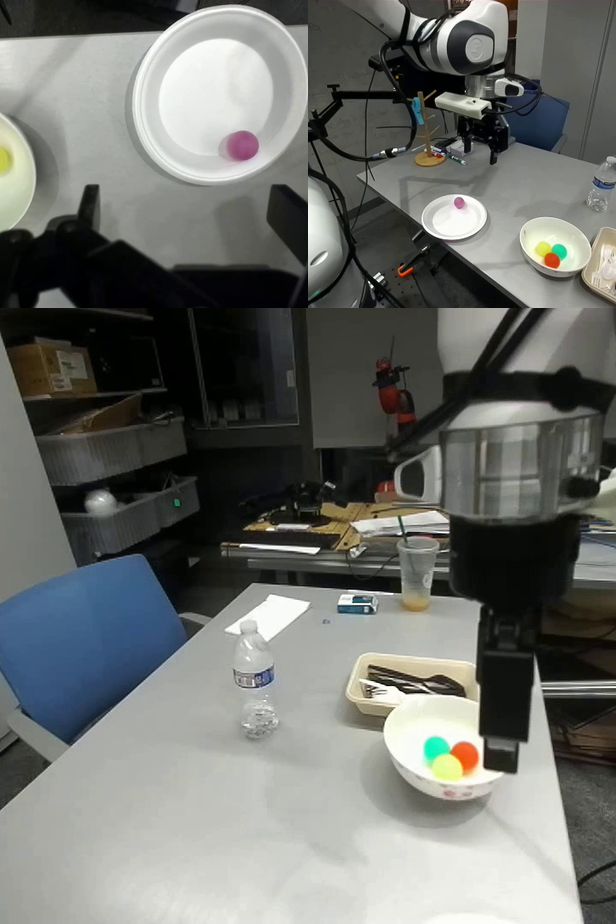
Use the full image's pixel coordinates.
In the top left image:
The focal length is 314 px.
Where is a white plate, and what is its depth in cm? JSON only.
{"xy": [215, 90], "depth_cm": 42.5}
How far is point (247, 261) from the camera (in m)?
0.495
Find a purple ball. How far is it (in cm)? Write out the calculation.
Location: (242, 145)
Edges: (226, 149), (258, 141)
Size in the image = sqrt((258 - 226)^2 + (149 - 141)^2) = 33 px
Physical size ≈ 4.2 cm
Depth = focal length * physical size / size in the image = 314 * 4.2 / 33 = 40.0 cm
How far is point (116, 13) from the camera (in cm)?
112.7
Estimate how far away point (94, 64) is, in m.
0.414
